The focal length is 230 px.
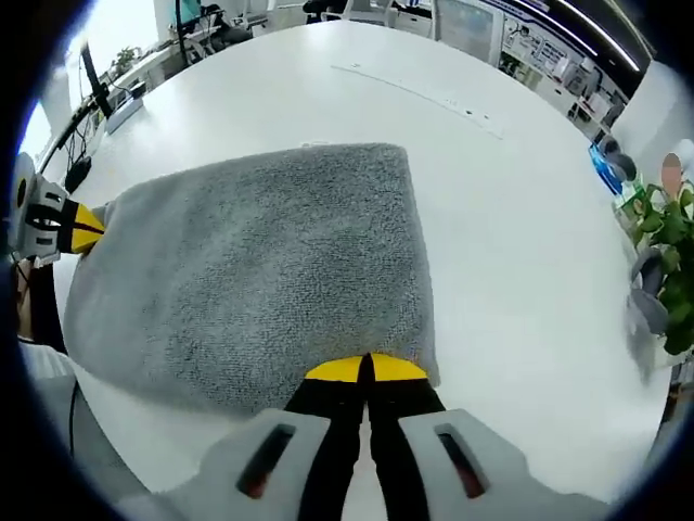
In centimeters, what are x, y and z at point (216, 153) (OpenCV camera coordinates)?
(-13.9, -9.8, 17.7)

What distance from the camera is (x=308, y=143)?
0.189 meters

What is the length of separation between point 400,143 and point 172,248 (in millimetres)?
215

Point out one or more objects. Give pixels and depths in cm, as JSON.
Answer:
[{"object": "towel", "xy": [260, 261], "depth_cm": 12.3}]

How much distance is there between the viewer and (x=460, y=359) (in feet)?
0.409

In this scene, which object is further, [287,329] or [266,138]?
[266,138]

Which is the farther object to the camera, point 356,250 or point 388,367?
point 356,250

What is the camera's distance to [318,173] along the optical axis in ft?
0.481

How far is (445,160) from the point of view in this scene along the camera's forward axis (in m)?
0.199

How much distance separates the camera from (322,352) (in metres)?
0.107

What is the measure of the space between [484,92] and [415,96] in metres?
0.209

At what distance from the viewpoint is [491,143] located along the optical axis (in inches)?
9.07

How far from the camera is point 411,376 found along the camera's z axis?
83mm

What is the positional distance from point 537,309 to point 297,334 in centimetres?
18.3

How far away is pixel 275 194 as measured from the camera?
140mm

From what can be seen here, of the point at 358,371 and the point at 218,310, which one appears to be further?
the point at 218,310

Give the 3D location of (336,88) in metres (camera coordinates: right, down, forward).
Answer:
(-0.029, -0.218, 0.244)

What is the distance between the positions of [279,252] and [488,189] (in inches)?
7.60
